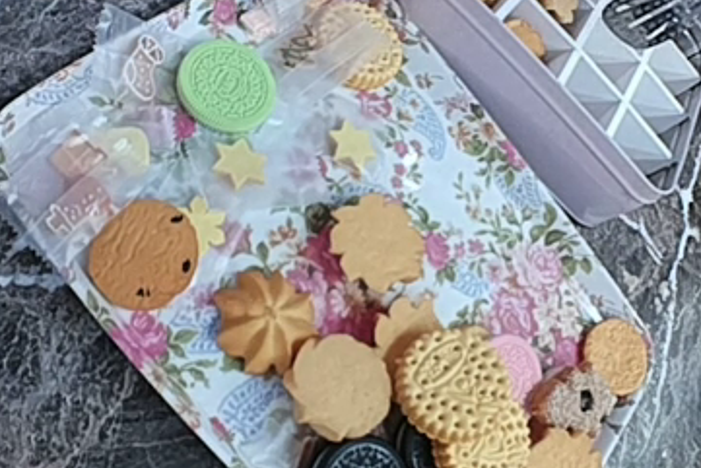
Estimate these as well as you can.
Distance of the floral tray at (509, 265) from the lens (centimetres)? Measured from the camera, the floral tray at (509, 265) is 33.5 centimetres away.
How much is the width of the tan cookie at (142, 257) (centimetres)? The width of the tan cookie at (142, 257) is 4.2 centimetres.
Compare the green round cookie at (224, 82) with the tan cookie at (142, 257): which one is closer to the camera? Comparing the green round cookie at (224, 82) and the tan cookie at (142, 257), the smaller distance from the camera belongs to the tan cookie.
